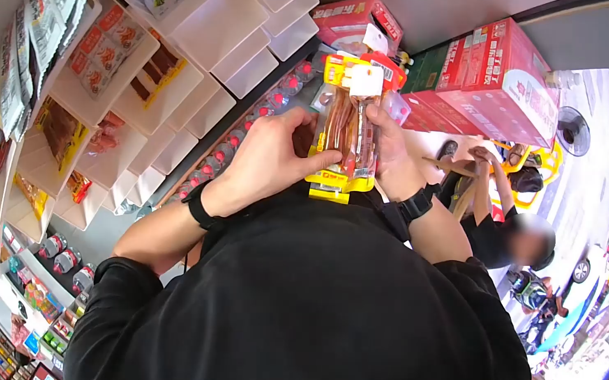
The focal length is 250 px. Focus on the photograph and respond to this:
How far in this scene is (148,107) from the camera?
0.56m

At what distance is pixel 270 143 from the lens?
276mm

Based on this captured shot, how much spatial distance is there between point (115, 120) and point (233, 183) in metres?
0.53

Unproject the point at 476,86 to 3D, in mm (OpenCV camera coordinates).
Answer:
(517, -281, 572)

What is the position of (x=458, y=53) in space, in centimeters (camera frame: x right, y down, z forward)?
(58.2, -47.1, 69.8)

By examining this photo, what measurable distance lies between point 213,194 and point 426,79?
978 mm

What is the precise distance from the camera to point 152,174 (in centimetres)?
94.0

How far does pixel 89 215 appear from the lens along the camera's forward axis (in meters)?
0.58

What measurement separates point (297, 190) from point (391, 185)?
150 mm

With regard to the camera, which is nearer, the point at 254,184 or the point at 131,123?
the point at 254,184

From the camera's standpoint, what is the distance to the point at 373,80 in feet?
0.97

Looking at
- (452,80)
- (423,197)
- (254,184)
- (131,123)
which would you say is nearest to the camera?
(254,184)

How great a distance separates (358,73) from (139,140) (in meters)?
0.57

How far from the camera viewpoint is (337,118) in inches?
12.36

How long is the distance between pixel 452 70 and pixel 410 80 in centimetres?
26.6

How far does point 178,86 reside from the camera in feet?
1.86

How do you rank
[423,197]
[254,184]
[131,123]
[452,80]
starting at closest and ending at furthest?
[254,184], [423,197], [131,123], [452,80]

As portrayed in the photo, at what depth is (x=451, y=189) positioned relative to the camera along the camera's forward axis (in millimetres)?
1431

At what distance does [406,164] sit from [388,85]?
0.13 metres

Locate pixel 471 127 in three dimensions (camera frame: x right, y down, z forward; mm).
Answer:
(801, -262, 977)

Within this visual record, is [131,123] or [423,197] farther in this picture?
[131,123]

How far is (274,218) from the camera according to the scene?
334 millimetres
